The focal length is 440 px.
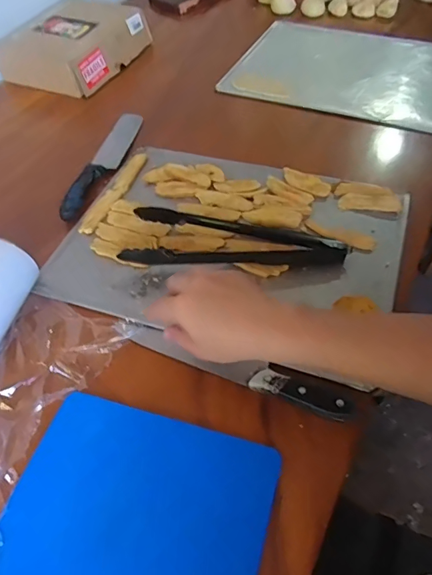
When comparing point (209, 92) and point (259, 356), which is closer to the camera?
point (259, 356)

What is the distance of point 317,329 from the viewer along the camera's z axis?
1.219 feet

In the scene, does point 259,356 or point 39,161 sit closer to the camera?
point 259,356

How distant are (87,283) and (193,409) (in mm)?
230

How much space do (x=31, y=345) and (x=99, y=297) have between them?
101 mm

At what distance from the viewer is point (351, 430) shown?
3.762ft

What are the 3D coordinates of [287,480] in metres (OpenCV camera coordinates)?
(0.067, 0.182, 0.412)

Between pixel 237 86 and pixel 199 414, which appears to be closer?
pixel 199 414

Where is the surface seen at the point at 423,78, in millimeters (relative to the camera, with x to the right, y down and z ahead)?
(406, -410, 856)

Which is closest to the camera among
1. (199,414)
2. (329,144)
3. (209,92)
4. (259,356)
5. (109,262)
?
(259,356)

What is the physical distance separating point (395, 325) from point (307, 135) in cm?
46.8

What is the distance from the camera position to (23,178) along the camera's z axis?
892 millimetres

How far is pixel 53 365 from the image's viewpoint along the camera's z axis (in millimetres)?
484

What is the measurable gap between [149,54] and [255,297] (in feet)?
2.762

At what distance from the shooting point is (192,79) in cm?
89.9

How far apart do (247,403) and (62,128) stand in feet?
2.319

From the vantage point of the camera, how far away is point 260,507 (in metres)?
0.404

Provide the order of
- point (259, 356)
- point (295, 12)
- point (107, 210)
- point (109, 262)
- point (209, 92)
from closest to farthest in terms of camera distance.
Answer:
point (259, 356), point (109, 262), point (107, 210), point (209, 92), point (295, 12)

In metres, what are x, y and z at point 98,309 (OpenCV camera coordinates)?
(-0.147, 0.028, 0.547)

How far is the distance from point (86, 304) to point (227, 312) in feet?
0.796

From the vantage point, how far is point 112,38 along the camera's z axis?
2.930 ft

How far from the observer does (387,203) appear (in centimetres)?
62.5

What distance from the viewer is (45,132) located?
0.880 m
